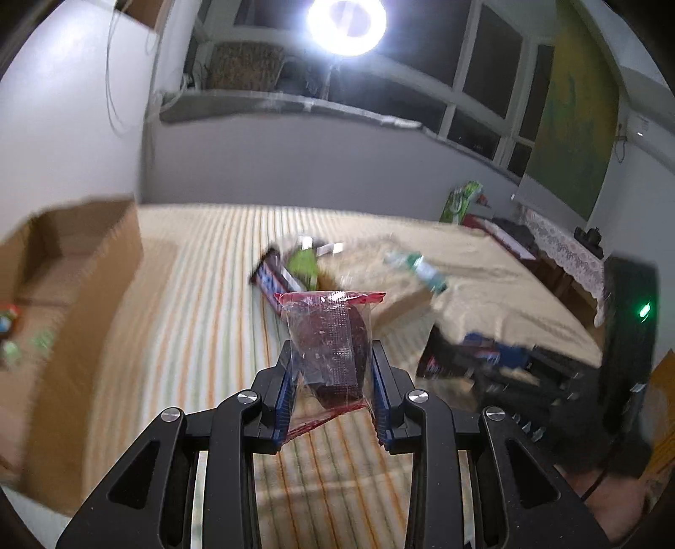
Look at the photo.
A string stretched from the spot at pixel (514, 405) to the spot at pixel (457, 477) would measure 7 cm.
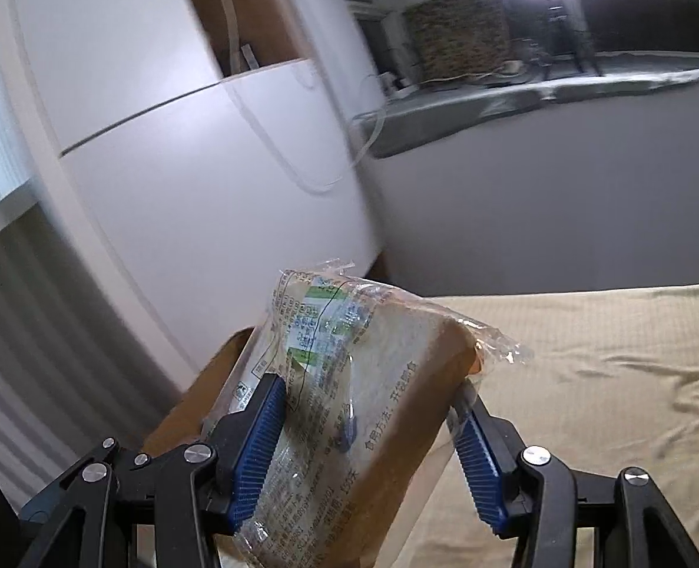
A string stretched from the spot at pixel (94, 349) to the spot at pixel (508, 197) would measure 84 cm.
